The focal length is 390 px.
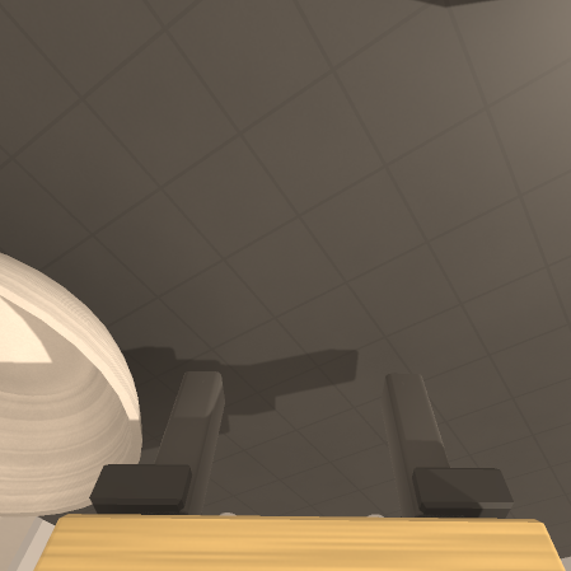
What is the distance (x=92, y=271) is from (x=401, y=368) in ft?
0.402

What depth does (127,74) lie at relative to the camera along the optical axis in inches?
4.04

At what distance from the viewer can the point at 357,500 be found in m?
0.223

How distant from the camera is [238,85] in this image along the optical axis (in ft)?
0.336

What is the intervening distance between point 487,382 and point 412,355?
37 millimetres

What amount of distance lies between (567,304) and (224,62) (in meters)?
0.140

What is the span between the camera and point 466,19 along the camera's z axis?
0.296ft

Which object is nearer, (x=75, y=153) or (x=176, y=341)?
(x=75, y=153)

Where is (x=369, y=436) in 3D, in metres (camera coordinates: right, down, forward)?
(0.040, 0.071, 0.189)

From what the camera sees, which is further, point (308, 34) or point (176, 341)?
point (176, 341)

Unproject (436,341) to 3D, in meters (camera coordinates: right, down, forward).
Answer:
(0.059, 0.022, 0.152)

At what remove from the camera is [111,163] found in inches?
4.62

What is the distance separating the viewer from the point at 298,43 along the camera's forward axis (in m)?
0.096

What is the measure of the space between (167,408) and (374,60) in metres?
0.161

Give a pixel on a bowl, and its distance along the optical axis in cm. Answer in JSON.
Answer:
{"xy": [29, 391], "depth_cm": 17.4}

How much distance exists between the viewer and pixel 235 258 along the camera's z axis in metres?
0.135

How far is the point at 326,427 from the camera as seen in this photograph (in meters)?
0.187
